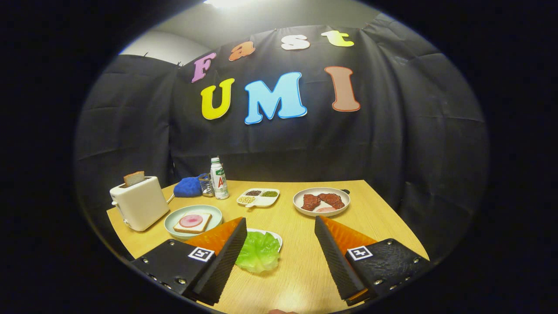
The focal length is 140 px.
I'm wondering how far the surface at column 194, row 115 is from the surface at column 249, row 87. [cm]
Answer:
About 45.8 cm, straight-line.
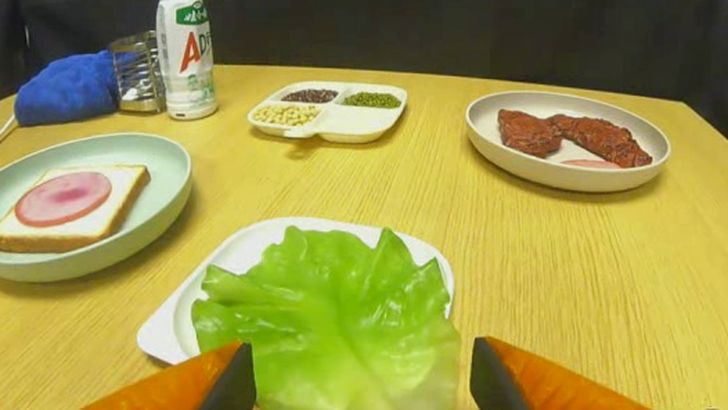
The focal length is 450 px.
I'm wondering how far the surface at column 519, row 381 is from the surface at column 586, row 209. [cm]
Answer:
About 23.0 cm, straight-line.
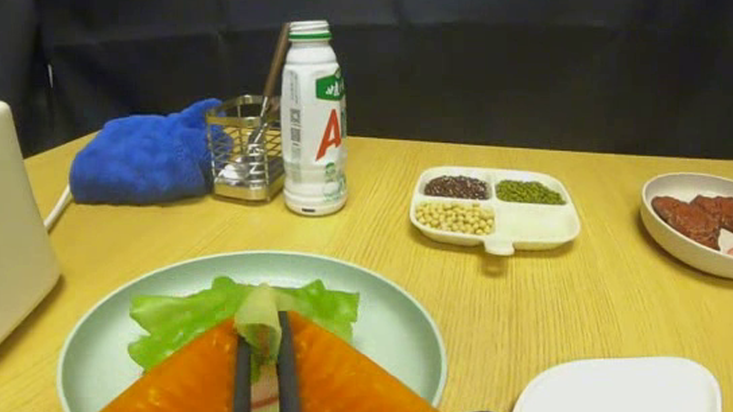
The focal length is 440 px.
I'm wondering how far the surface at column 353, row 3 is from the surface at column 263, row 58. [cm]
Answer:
About 18.5 cm, straight-line.
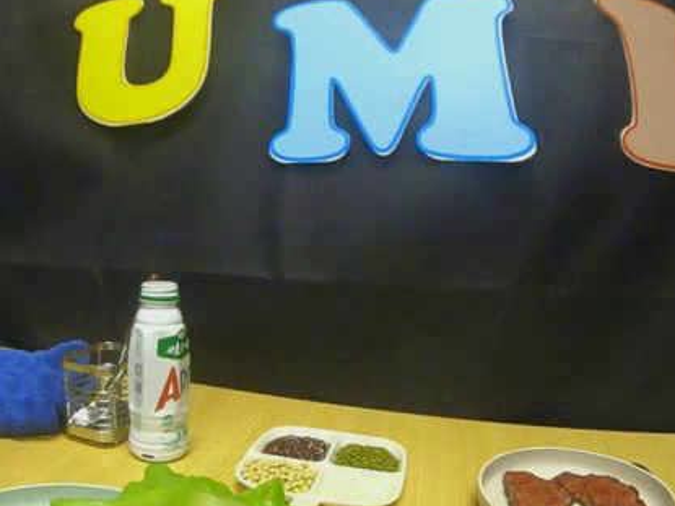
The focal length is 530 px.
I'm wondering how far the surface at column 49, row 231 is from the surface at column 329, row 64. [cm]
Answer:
About 56.7 cm, straight-line.
